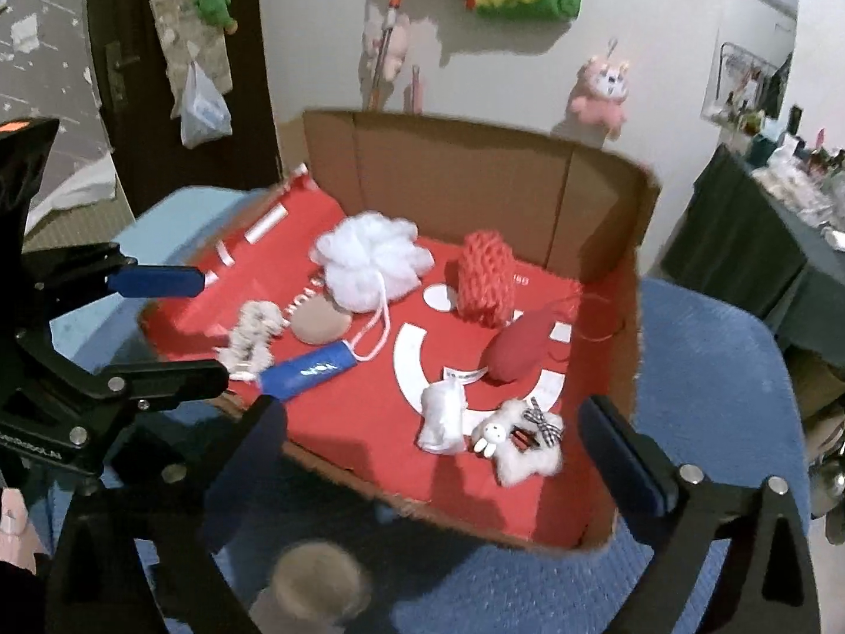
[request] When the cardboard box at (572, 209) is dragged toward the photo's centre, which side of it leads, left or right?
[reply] Left.
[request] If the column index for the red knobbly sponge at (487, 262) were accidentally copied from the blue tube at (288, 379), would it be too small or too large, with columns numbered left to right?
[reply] Too small.
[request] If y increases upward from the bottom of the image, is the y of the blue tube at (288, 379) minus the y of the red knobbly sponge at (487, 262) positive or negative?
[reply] Negative.
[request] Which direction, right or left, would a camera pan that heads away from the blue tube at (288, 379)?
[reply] Right.
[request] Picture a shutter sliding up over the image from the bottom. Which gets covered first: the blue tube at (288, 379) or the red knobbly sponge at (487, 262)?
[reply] The blue tube.
